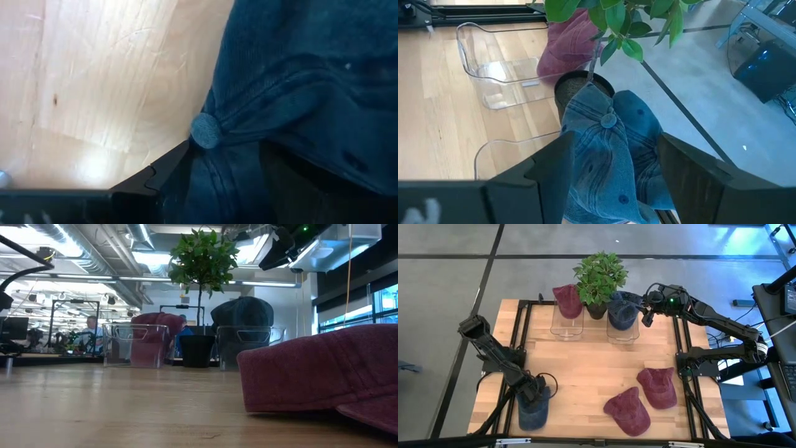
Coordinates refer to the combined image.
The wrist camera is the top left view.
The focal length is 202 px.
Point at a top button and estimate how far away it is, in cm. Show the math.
Position in the image: (204, 130)
Edge pixels: (194, 119), (218, 143)
Size in pixels = sqrt((218 - 194)^2 + (143 - 119)^2) = 34 px
Real size ≈ 1.7 cm
Depth = focal length * real size / size in pixels = 202 * 1.7 / 34 = 10.1 cm
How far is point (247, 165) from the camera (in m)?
0.10
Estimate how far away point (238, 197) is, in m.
0.11
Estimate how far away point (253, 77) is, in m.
0.09
